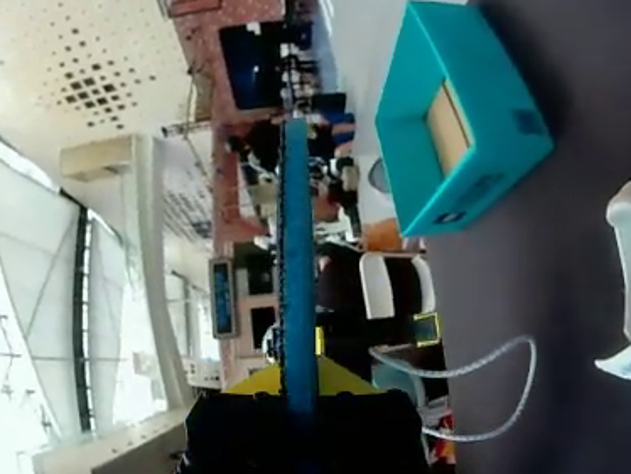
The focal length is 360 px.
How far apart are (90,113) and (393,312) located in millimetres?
7577

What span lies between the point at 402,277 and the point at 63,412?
22.943ft

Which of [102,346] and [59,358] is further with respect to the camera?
[102,346]

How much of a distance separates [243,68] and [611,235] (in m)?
6.70

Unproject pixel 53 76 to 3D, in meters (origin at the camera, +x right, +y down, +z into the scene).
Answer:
(-5.547, -3.371, 5.435)

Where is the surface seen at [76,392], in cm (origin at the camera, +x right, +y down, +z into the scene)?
(-491.3, 327.5, 563.8)

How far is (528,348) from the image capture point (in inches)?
19.83

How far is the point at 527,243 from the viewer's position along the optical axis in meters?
0.50

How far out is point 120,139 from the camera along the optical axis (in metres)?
6.66

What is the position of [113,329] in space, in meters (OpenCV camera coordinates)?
(-4.445, 2.091, 6.782)

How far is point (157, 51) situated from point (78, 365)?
6.64 metres

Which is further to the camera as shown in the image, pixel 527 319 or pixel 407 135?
pixel 407 135

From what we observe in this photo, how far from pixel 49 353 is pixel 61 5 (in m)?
6.62

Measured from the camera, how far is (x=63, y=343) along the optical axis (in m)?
5.67

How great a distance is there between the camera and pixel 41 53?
480.1 centimetres

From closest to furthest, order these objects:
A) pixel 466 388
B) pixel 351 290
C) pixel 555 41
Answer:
pixel 555 41 < pixel 466 388 < pixel 351 290

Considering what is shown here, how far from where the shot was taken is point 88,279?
6.60 metres

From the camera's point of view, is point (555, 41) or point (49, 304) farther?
point (49, 304)

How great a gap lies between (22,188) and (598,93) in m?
8.71

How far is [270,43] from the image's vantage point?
576.8 cm

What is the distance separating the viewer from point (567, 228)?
0.40m

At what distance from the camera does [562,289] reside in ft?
1.37

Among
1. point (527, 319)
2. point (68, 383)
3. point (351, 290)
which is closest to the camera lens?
point (527, 319)
